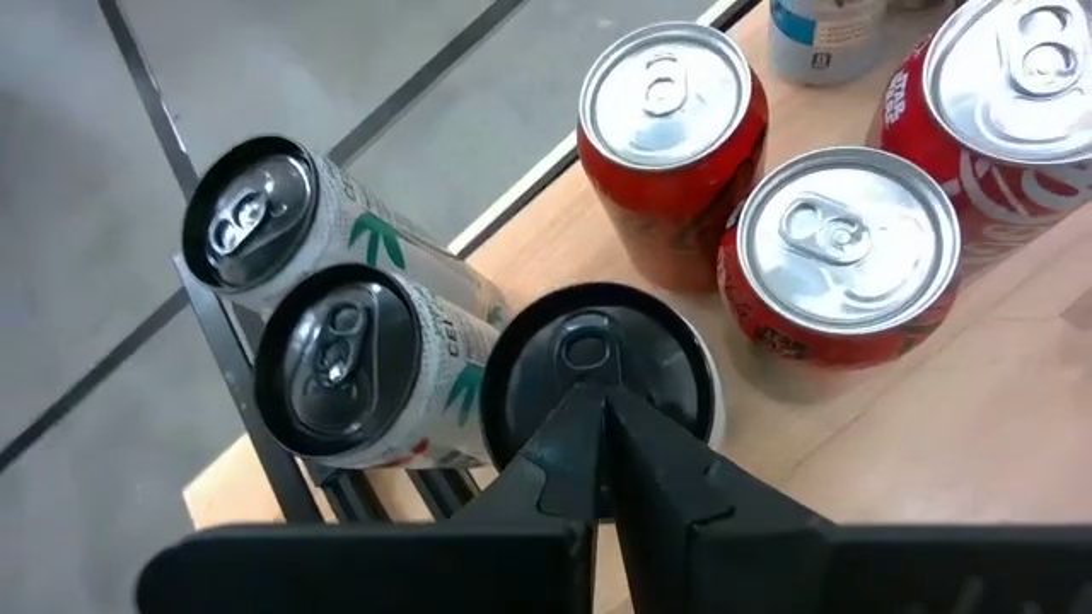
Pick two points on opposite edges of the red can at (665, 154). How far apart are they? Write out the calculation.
Physical span ≈ 5.9 cm
Edge pixels: (579, 146), (762, 164)
Span in pixels = √((762 − 579)² + (164 − 146)²) = 184 px
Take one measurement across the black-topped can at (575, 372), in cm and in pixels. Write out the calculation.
Physical span ≈ 5.2 cm
Edge pixels: (482, 382), (712, 358)
Span in pixels = √((712 − 482)² + (382 − 358)²) = 231 px
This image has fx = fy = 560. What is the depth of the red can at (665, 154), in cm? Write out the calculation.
Distance from the camera = focal length × physical span / span in pixels = 560 × 5.9 / 184 = 18.0 cm
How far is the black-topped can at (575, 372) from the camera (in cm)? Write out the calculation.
Distance from the camera = focal length × physical span / span in pixels = 560 × 5.2 / 231 = 12.6 cm
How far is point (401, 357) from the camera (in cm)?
14.3
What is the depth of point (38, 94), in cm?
216.2
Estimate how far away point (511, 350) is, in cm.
13.2
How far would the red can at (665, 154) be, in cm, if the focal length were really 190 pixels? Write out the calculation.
Distance from the camera = focal length × physical span / span in pixels = 190 × 5.9 / 184 = 6.1 cm
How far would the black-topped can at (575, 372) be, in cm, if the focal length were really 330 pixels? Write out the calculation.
Distance from the camera = focal length × physical span / span in pixels = 330 × 5.2 / 231 = 7.4 cm
